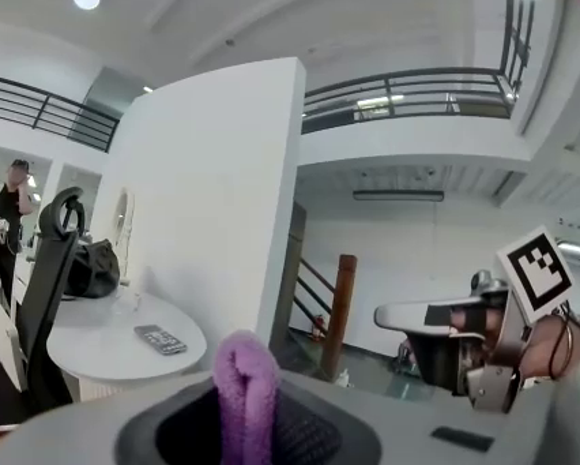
The depth of the spot at pixel [365, 235] is 10 feet.
Relative to the camera, the spot at pixel [313, 130] sits at a depth of 8 feet.
Of the spot at pixel [347, 348] and the spot at pixel [233, 415], the one farther from the camera is the spot at pixel [347, 348].
The photo places the spot at pixel [409, 173] at a depth of 8 feet.
Between the spot at pixel [91, 157] and the spot at pixel [413, 153], the one lying at greater depth is the spot at pixel [91, 157].
